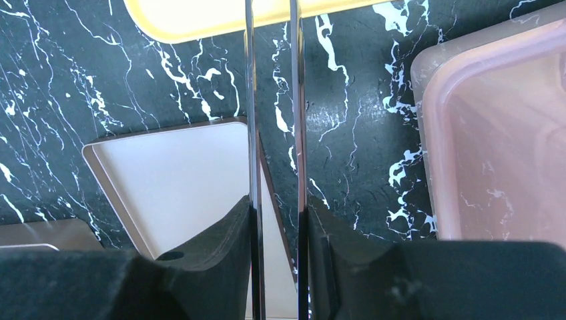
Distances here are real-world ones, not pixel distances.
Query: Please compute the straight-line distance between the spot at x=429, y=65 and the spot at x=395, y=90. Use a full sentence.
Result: As the crow flies, the spot at x=429, y=65 to the spot at x=395, y=90 is 6 centimeters.
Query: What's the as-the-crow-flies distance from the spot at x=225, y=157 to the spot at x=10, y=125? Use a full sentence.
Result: The straight-line distance between the spot at x=225, y=157 and the spot at x=10, y=125 is 26 centimeters.
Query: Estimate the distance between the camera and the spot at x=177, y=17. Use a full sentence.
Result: The spot at x=177, y=17 appears at a camera distance of 24 centimeters.
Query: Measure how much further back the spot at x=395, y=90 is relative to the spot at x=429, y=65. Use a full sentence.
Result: The difference in camera distance, the spot at x=395, y=90 minus the spot at x=429, y=65, is 6 centimeters.
